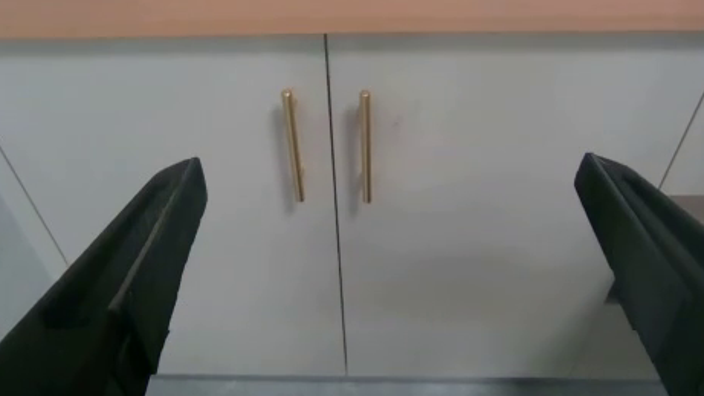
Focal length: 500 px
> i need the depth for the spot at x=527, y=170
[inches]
24.5
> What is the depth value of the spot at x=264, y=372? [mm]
960
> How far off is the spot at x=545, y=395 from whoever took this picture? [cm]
104.1
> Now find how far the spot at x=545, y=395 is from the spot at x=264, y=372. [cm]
58.2
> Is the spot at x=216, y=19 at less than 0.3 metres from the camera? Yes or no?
No
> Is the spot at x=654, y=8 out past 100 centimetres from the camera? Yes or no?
No
